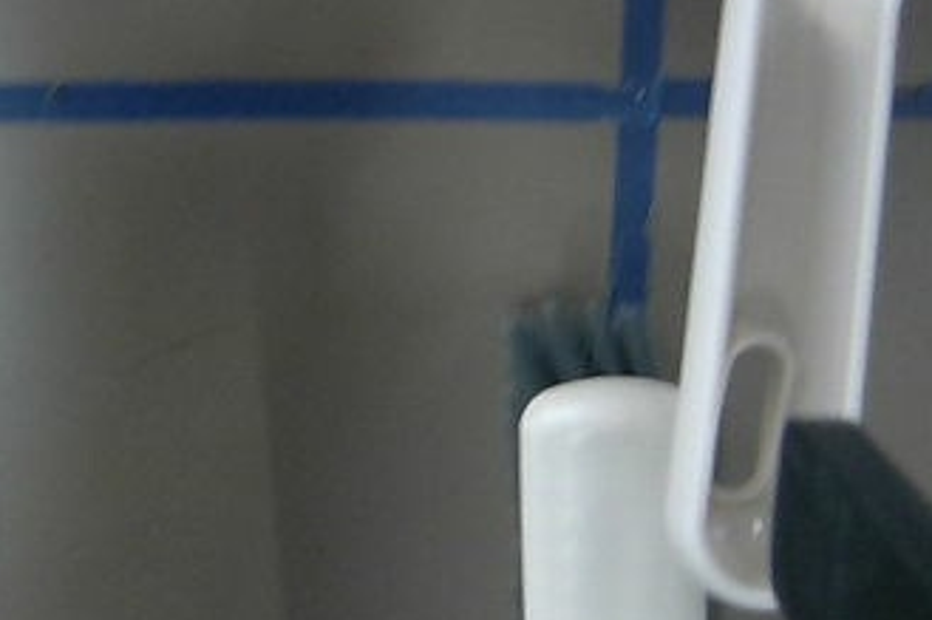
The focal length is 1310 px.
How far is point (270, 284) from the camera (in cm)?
31.0
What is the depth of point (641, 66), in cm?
30.5
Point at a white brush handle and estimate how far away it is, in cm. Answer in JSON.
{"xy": [616, 610], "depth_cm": 26.2}
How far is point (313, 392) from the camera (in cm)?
31.3
